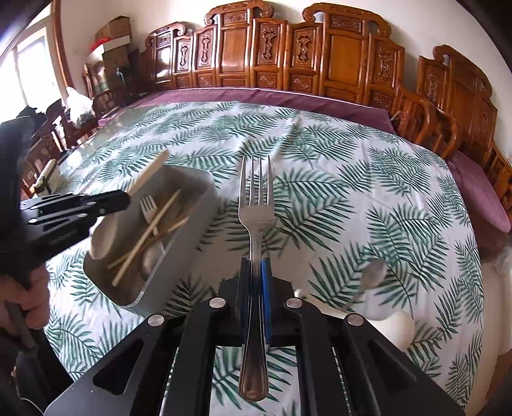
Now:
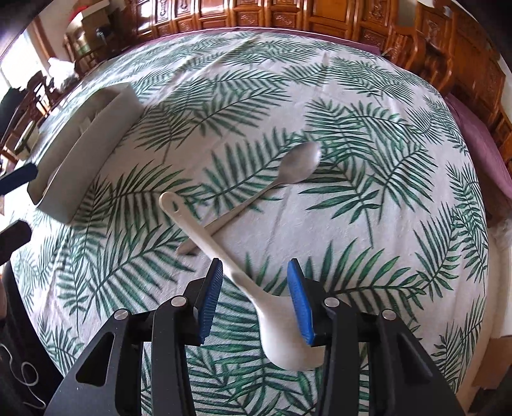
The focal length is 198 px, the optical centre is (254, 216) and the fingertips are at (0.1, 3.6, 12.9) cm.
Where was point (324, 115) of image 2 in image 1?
[379, 226]
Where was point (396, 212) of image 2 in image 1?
[425, 295]
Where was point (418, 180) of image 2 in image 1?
[437, 266]
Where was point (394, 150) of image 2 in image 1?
[422, 246]
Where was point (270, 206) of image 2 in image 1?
[359, 307]
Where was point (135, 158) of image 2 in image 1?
[233, 262]
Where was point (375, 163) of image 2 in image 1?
[412, 262]
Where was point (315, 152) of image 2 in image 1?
[383, 266]
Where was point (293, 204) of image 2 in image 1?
[371, 302]
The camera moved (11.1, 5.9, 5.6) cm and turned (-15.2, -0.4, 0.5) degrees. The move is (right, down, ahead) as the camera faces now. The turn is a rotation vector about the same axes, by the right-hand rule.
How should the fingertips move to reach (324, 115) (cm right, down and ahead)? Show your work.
Same point in image 1: (379, 226)
Lens distortion: too large to triangulate
Depth ≈ 19.2 cm
Right of the camera ≈ 7.8 cm
Down from the camera ≈ -11.3 cm
From the fingertips = (right, down, depth) - fingertips = (7.8, -11.3, 19.2) - (0.1, 3.6, 12.9) = (7.7, -14.9, 6.3) cm
If I closed now, would that point be between the fingertips? no
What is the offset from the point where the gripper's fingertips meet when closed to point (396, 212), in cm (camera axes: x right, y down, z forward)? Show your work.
Same point in image 1: (425, 295)
Lens distortion: too large to triangulate
Depth ≈ 14.2 cm
Right of the camera ≈ 12.6 cm
Down from the camera ≈ -0.3 cm
From the fingertips = (right, down, depth) - fingertips = (12.6, -0.3, 14.2) - (0.1, 3.6, 12.9) = (12.5, -3.9, 1.3) cm
If I closed now, would that point be between the fingertips? no
